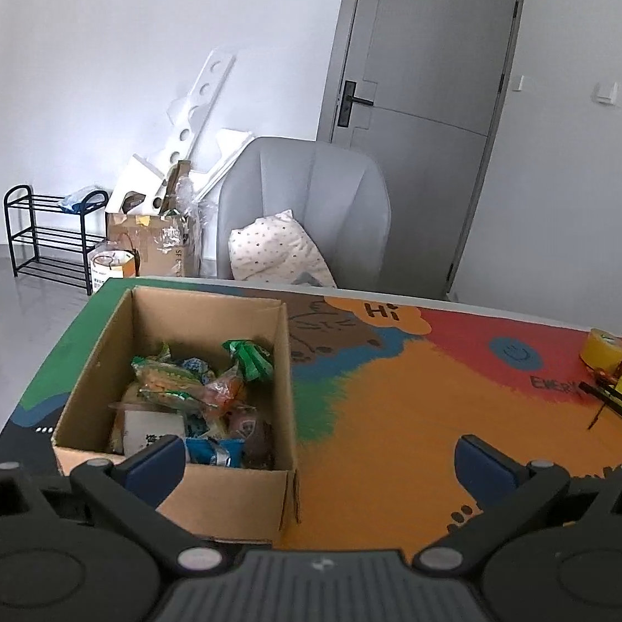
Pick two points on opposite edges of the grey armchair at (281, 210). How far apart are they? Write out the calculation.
Real size ~ 46.4 cm
Edges: (219, 205), (389, 219)
Size in the image = sqrt((389 - 219)**2 + (219 - 205)**2) = 171 px
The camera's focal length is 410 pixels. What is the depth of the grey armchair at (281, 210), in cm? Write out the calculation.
Distance = focal length * real size / size in the image = 410 * 46.4 / 171 = 111.3 cm
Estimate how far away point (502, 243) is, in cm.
173.9
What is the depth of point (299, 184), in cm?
112.3
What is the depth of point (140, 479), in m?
0.103
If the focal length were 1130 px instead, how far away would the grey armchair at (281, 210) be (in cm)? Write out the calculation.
Distance = focal length * real size / size in the image = 1130 * 46.4 / 171 = 306.6 cm
